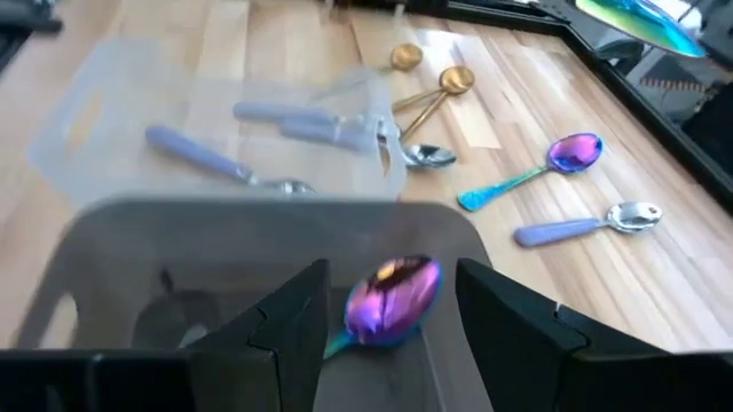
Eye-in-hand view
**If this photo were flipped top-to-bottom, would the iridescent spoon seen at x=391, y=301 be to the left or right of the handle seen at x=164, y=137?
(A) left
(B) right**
B

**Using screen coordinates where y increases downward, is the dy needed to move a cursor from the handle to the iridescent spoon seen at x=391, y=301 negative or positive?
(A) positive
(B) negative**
A

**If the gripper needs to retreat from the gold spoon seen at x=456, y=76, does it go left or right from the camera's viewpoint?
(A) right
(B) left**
B

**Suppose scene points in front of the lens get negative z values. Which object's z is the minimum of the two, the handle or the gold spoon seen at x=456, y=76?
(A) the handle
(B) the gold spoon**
B

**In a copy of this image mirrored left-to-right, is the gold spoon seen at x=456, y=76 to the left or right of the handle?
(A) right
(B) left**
B

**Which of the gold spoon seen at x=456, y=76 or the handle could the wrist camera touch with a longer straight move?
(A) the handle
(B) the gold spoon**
B

